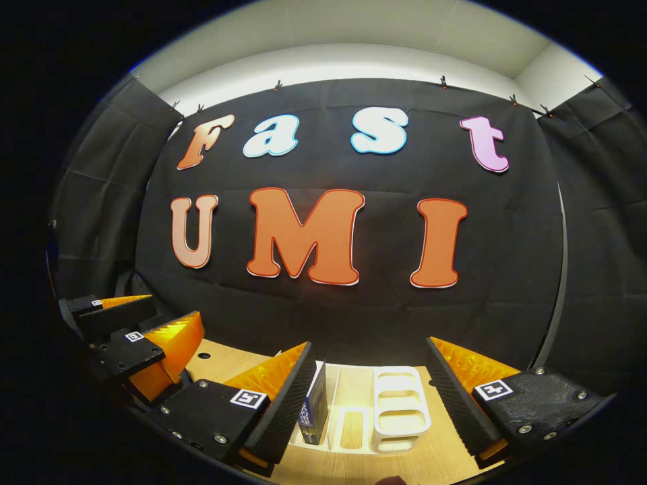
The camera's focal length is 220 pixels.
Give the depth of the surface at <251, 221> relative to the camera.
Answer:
The z-distance from the camera to the surface at <251, 221> is 67.6 centimetres.
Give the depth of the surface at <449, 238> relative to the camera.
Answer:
The z-distance from the camera to the surface at <449, 238> is 54.6 centimetres.
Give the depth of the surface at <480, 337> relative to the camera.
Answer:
The z-distance from the camera to the surface at <480, 337> is 53.1 centimetres.
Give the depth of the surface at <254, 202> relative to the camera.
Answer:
The z-distance from the camera to the surface at <254, 202> is 66.1 centimetres.
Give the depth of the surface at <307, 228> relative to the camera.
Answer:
The z-distance from the camera to the surface at <307, 228> is 62.4 centimetres.
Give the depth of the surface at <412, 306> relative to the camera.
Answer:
The z-distance from the camera to the surface at <412, 306> is 58.2 centimetres.
